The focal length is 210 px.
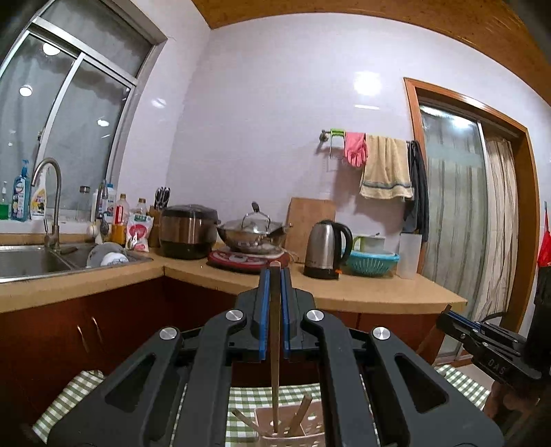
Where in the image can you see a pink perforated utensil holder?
(311, 435)

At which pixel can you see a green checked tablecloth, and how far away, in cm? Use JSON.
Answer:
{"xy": [255, 395], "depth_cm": 36.9}

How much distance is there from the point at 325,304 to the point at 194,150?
1313 millimetres

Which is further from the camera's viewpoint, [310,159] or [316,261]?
[310,159]

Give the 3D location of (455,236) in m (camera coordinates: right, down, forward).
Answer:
(1.372, 0.110, 1.187)

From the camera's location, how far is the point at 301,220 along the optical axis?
114.7 cm

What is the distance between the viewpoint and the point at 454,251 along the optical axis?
3.878 feet

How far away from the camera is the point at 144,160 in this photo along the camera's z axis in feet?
3.867

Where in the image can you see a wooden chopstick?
(274,360)

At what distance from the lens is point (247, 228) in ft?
2.708

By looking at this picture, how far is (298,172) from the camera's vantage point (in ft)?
3.935

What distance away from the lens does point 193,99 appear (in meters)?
1.411

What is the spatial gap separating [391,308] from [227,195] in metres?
1.089

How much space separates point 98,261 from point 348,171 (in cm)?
128.9

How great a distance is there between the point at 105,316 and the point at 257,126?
1291 millimetres

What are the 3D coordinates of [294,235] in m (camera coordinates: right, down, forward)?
(0.100, 0.073, 1.137)

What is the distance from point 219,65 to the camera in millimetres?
1375

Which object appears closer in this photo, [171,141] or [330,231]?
[330,231]

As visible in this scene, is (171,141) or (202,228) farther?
(171,141)

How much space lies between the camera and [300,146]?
1202mm
